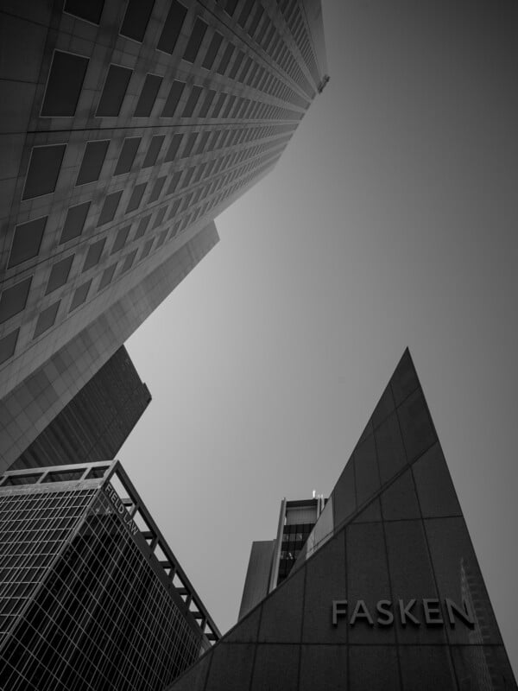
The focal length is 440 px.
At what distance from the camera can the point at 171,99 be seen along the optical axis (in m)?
26.8

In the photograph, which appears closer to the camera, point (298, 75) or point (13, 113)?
point (13, 113)

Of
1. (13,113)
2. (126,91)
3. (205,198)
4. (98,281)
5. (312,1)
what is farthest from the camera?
(312,1)

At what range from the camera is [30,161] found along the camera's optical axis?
17.5m

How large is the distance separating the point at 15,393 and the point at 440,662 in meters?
43.7

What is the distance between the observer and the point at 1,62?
44.7 feet

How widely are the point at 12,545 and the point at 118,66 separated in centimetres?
7887

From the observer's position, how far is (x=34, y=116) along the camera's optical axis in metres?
16.4

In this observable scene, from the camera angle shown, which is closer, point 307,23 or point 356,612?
point 356,612

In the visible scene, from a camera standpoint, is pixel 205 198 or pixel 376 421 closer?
pixel 376 421

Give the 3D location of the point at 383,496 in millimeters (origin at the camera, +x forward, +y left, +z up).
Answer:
(17156, -4850, -5857)

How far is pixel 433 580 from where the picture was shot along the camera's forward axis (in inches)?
538

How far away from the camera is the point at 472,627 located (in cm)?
1227

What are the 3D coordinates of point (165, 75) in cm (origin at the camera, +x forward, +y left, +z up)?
(2466, 523, 1508)

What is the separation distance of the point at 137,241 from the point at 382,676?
104 ft

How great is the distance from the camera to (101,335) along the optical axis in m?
60.7

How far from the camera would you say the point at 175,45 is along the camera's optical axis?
24359mm

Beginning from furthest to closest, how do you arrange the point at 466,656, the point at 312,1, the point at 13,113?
the point at 312,1
the point at 13,113
the point at 466,656

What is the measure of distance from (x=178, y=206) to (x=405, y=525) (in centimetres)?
3325

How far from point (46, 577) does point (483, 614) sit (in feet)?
226

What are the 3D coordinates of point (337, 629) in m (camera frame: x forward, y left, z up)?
(13.14, -2.33, -8.45)

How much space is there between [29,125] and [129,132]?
8477 mm

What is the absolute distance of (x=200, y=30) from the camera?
1041 inches
